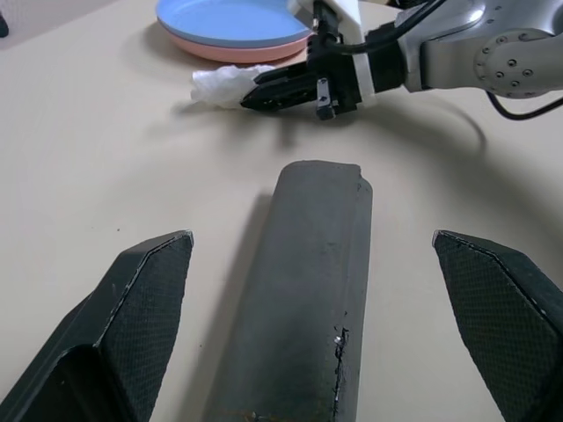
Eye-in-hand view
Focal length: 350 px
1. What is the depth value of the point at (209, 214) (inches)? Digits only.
9.3
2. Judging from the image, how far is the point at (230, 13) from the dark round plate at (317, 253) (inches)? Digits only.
not in the image
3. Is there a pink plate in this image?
yep
